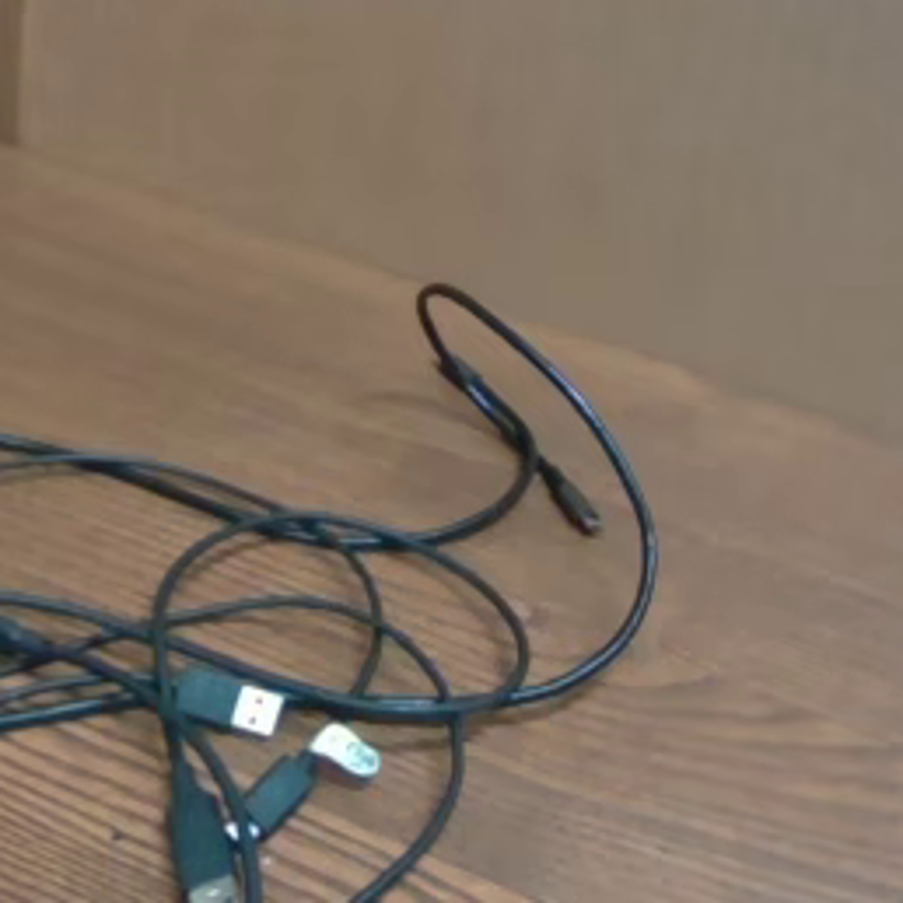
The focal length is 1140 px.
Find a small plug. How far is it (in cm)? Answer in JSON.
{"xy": [222, 701], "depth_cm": 33.1}
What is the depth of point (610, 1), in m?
0.568
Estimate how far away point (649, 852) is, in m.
0.326
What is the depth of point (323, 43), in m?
0.628
